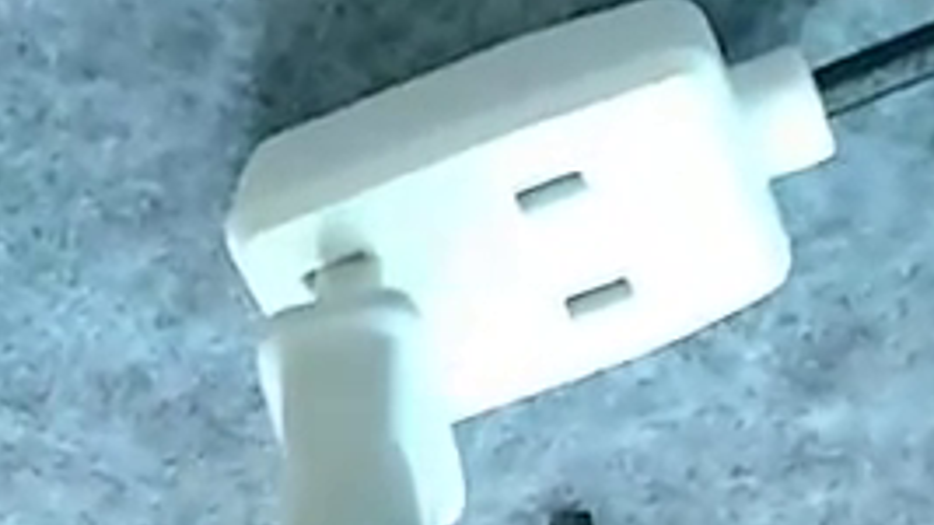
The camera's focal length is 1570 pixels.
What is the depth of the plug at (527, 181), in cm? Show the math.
Physical span ≈ 3.2 cm
Opposite edges: (477, 54), (603, 369)
Apparent span = √((603 - 477)² + (369 - 54)²) = 339 px
Distance from the camera = focal length × physical span / apparent span = 1570 × 3.2 / 339 = 14.8 cm
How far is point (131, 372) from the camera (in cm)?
17.0
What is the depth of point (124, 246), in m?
0.16
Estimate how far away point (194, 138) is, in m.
0.16
